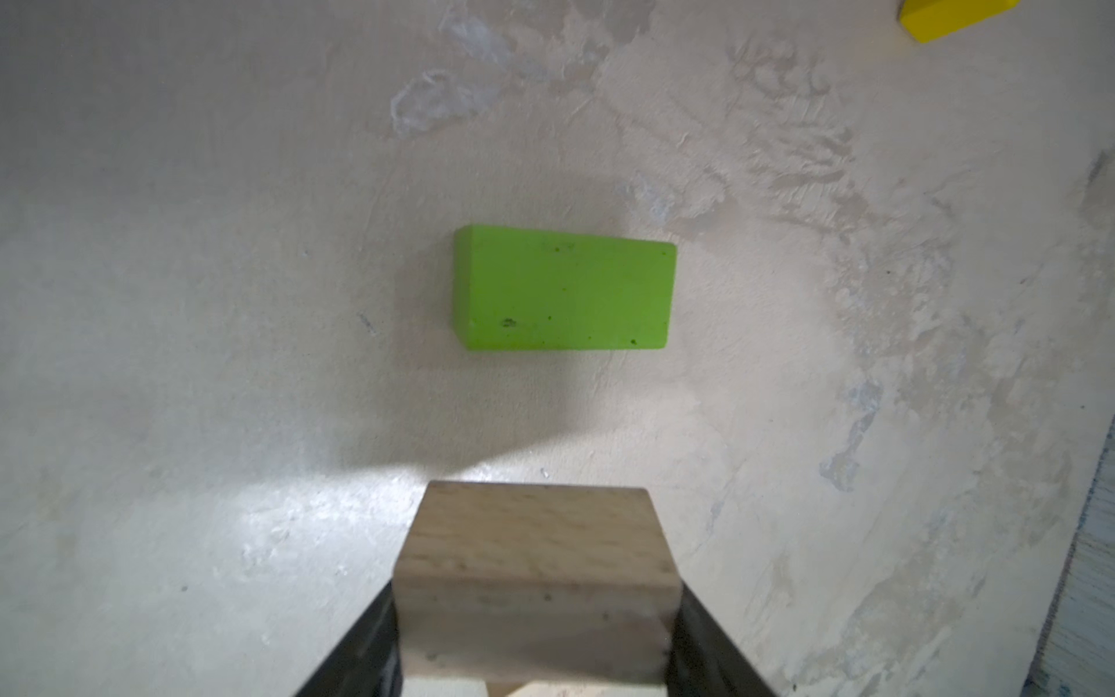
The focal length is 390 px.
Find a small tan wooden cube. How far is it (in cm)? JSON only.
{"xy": [536, 582], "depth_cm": 7.3}
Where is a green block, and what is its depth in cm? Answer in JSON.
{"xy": [547, 291], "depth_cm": 10.2}
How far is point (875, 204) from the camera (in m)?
0.179
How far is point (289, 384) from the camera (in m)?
0.113
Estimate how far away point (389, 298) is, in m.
0.118
